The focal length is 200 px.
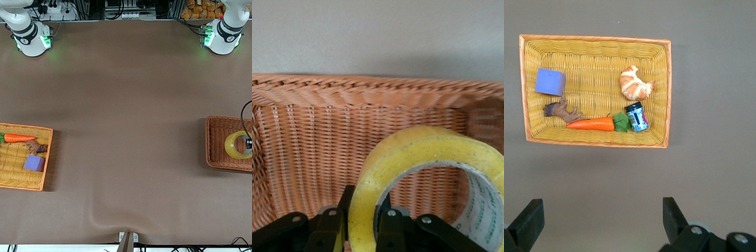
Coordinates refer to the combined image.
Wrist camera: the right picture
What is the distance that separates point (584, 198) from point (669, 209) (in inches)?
22.08

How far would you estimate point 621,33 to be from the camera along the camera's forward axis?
1.906ft

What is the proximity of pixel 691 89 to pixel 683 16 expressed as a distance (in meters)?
0.21

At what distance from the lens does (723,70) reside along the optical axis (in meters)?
0.60

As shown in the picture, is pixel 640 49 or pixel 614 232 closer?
pixel 640 49

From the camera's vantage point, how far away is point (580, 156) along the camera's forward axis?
2.032 ft

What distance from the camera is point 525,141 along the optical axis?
1.990 feet

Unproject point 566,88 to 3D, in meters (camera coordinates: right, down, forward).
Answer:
(-0.188, -0.111, 0.588)

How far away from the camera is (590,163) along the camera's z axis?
2.045 feet

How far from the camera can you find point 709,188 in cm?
65.0

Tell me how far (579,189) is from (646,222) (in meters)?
0.24

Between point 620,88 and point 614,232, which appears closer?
point 620,88

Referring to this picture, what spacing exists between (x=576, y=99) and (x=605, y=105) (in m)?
0.09

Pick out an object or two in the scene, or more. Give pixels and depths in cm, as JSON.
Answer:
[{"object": "yellow basket", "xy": [595, 52], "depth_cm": 56.2}]

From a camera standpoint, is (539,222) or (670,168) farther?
(670,168)

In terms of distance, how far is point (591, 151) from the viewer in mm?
619

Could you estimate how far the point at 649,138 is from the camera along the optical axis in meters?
0.59

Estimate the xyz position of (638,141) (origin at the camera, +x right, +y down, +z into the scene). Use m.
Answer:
(0.024, 0.044, 0.579)
